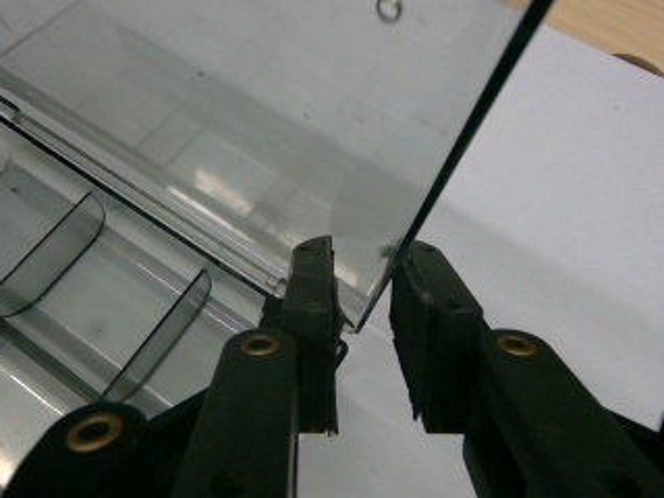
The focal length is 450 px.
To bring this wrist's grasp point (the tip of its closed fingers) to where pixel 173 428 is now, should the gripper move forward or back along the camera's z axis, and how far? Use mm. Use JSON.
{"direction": "back", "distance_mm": 49}

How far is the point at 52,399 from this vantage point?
0.17 meters

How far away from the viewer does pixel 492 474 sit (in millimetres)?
68

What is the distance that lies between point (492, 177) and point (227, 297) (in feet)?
0.46

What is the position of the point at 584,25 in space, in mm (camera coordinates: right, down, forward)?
(172, -152, 308)

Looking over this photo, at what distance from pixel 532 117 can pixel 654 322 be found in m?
0.12

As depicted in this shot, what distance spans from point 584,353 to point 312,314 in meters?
0.17

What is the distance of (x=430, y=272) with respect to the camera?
0.296ft

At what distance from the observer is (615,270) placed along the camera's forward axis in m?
0.21

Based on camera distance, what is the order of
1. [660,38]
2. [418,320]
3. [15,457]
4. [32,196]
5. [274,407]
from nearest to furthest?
[274,407], [418,320], [15,457], [32,196], [660,38]

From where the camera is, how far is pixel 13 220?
0.20 metres

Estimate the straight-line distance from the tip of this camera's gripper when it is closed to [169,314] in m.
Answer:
0.09

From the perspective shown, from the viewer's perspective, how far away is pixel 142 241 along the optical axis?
199 millimetres

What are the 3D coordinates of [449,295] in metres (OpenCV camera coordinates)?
(0.021, 0.008, 0.082)

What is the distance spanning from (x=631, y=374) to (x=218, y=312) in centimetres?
17.7

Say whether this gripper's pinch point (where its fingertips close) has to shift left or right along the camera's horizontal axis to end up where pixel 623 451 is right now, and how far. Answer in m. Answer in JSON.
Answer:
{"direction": "right", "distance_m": 0.027}

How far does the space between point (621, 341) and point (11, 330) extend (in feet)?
0.85

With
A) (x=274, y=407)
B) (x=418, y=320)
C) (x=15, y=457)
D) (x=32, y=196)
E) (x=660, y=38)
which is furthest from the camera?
(x=660, y=38)

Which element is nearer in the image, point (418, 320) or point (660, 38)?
point (418, 320)

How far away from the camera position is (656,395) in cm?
19.0

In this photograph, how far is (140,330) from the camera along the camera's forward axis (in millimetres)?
184

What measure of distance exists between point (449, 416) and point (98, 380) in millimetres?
149

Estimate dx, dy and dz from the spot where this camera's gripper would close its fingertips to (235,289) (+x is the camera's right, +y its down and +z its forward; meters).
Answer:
(-0.049, 0.009, 0.081)

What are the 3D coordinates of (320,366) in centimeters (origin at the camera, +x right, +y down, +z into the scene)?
(-0.2, 2.0, 7.8)

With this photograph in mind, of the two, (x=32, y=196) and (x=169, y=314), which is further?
(x=32, y=196)

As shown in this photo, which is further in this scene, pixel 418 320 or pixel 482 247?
pixel 482 247

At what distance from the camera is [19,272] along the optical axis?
0.17 m
